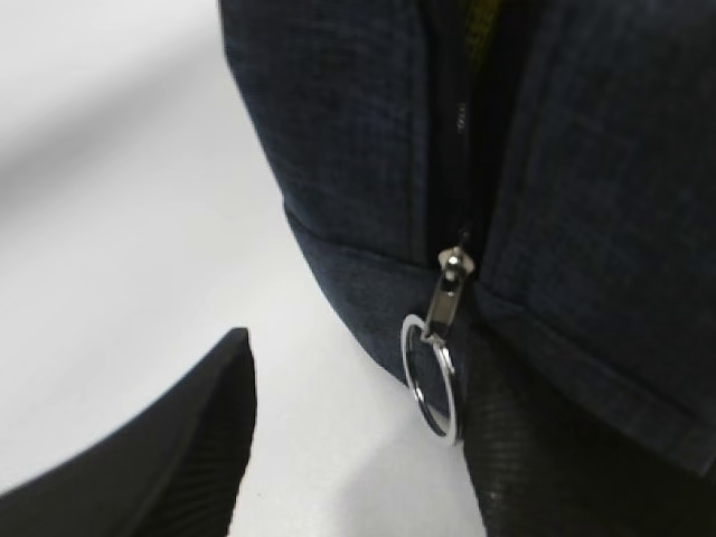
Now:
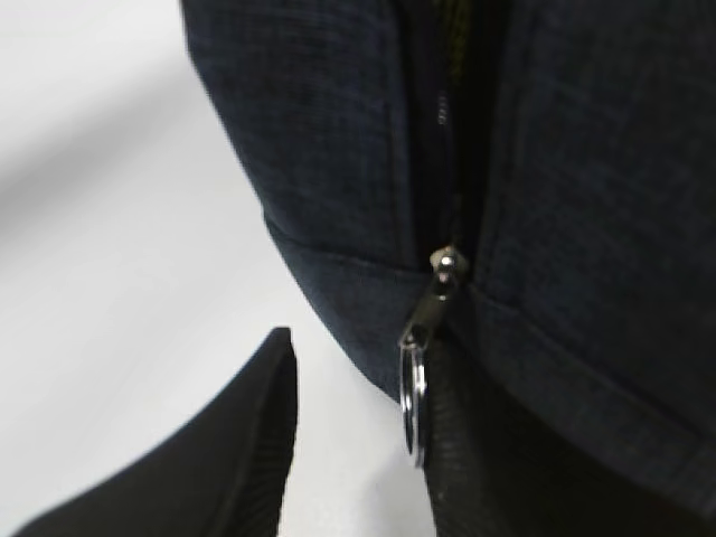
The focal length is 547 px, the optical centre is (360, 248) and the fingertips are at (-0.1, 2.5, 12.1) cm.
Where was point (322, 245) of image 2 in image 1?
[338, 238]
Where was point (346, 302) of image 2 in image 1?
[356, 292]
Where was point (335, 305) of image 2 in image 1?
[346, 294]
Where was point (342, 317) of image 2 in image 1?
[353, 304]
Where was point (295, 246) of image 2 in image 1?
[313, 238]
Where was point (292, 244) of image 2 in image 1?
[310, 236]
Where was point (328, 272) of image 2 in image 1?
[341, 263]
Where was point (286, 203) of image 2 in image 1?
[308, 198]
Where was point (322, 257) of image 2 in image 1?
[337, 250]
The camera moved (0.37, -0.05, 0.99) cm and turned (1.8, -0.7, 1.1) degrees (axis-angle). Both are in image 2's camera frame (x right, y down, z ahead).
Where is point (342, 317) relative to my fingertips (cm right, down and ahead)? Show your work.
Same point in image 1: (353, 304)
Lens distortion: small, but the shift is too small to rely on once the turn is undone
Depth ≈ 13.0 cm
Right of the camera = (x - centre x) * depth / focal length = (342 - 360) * 13.0 / 547 = -0.4 cm
Down from the camera = (y - centre y) * depth / focal length = (317 - 248) * 13.0 / 547 = 1.6 cm
From the fingertips = (right, down, depth) - fingertips = (-0.4, 1.6, 13.0) - (-0.1, 2.5, 12.1) = (-0.3, -0.9, 0.9) cm
Between the fingers? maybe
